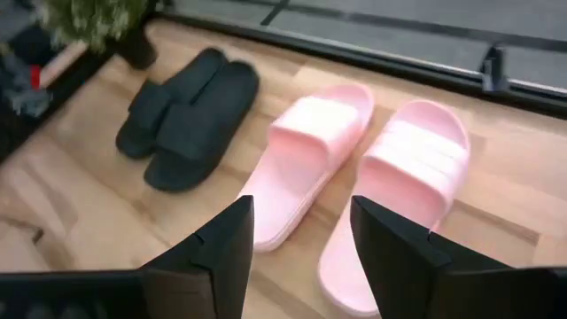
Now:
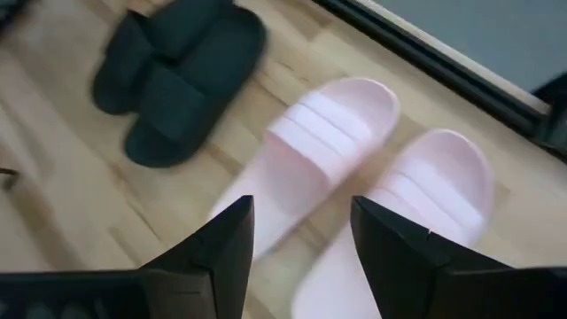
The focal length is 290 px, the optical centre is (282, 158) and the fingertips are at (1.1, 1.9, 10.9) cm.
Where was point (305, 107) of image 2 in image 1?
[301, 103]
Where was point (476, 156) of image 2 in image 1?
[444, 111]
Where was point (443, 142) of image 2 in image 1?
[416, 108]
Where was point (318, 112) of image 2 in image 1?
[311, 106]
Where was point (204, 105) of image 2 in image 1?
[216, 125]
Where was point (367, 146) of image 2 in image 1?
[357, 122]
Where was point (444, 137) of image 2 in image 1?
[416, 105]
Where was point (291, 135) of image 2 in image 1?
[293, 122]
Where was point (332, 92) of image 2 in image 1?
[319, 96]
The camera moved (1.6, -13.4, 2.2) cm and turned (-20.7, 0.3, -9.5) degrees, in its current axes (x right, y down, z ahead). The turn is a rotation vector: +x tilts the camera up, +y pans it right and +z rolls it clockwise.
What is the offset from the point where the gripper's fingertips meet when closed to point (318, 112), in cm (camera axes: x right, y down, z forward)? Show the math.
Match in image 1: (311, 106)
Lens distortion: small
Corrected for the turn = (311, 106) rotated by (20.7, -0.3, 9.5) degrees = (332, -8)
Shift in y = -8 - 112 = -120 px
Pixels from centre = -8 - 158 = -166 px
Depth = (focal length · move down - pixels from centre · move ahead) / shift = (290 · (-13.4) - (-166) · 2.2) / (-120) = (-3886 - (-365.2)) / (-120) = -3520.8 / (-120) = 29.3 cm
Right of the camera = (x - centre x) · depth / focal length = (318 - 282) · 29.3 / 290 = 3.6 cm
Down from the camera = (y - centre y) · depth / focal length = (112 - 158) · 29.3 / 290 = -4.6 cm
Offset = (right, down, depth) - fingertips = (3.6, -4.6, 29.3) - (1.1, 1.9, 10.9) = (2.5, -6.5, 18.4) cm
Between the fingers? no
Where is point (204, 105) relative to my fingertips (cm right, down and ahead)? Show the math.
Match in image 1: (216, 125)
Lens distortion: small
Corrected for the turn = (216, 125) rotated by (20.7, -0.3, 9.5) degrees = (223, -3)
Shift in y = -3 - 105 = -108 px
Pixels from centre = -3 - 158 = -161 px
Depth = (focal length · move down - pixels from centre · move ahead) / shift = (290 · (-13.4) - (-161) · 2.2) / (-108) = (-3886 - (-354.2)) / (-108) = -3531.8 / (-108) = 32.7 cm
Right of the camera = (x - centre x) · depth / focal length = (204 - 282) · 32.7 / 290 = -8.8 cm
Down from the camera = (y - centre y) · depth / focal length = (105 - 158) · 32.7 / 290 = -6.0 cm
Offset = (right, down, depth) - fingertips = (-8.8, -6.0, 32.7) - (1.1, 1.9, 10.9) = (-9.9, -7.9, 21.8) cm
Between the fingers? no
